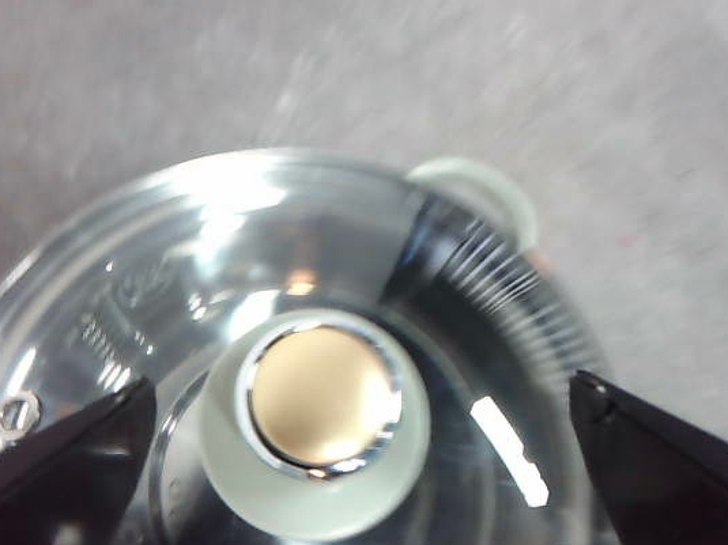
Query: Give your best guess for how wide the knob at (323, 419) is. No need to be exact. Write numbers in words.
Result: Seven centimetres.
